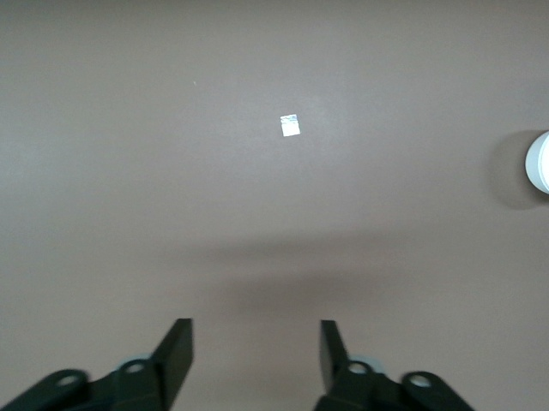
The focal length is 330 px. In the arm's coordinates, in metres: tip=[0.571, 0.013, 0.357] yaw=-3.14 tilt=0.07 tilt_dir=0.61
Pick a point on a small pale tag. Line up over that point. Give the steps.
Small pale tag: pixel (291, 126)
Where the gripper would land: (284, 218)
Error right in the image ≈ 0.012 m
Error up in the image ≈ 0.143 m
Image right, in the arm's axes = (cos(yaw), sin(yaw)) = (cos(-3.14), sin(-3.14)) = (-1.000, -0.002)
Image up, in the arm's axes = (-sin(yaw), cos(yaw)) = (0.002, -1.000)
Move = error right × image right + error up × image up = 0.012 × (-1.000, -0.002) + 0.143 × (0.002, -1.000) = (-0.012, -0.143) m
Goal = tip + move = (0.571, 0.013) + (-0.012, -0.143) = (0.559, -0.130) m
Length of the move = √((-0.012)² + (-0.143)²) = 0.144 m
Lined up before the move (within 0.02 m)? 0.144 ≥ 0.02, so no
